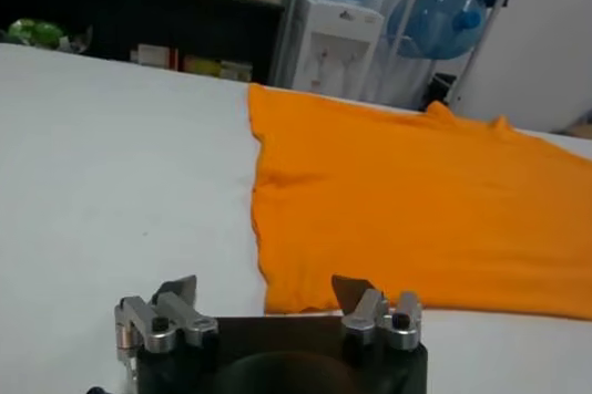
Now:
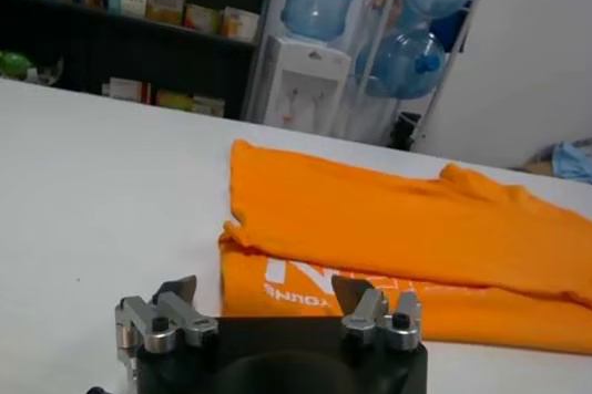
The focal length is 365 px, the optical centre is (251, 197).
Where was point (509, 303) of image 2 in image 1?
[538, 260]
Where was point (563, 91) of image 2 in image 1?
out of view
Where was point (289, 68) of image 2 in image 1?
[319, 29]
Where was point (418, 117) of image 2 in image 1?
[453, 79]
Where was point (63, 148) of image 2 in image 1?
[113, 116]
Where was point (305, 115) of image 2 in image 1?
[334, 79]
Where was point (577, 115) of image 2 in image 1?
out of view
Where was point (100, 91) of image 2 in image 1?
[128, 58]
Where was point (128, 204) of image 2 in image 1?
[177, 167]
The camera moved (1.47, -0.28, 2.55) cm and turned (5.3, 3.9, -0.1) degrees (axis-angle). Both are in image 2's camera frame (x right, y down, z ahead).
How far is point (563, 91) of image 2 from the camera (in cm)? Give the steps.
Match in image 1: out of view, so can't triangulate
Depth by eye ~ 194.8 cm
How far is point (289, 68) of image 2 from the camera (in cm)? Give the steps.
Match in image 1: (319, 29)
Lens distortion: small
Without the rotation = (319, 29) rotated by (-5.3, -3.9, 0.1) degrees = (292, 70)
Parallax in x = 292 - 289 = 3 px, too small to triangulate
Depth by eye ~ 140.2 cm
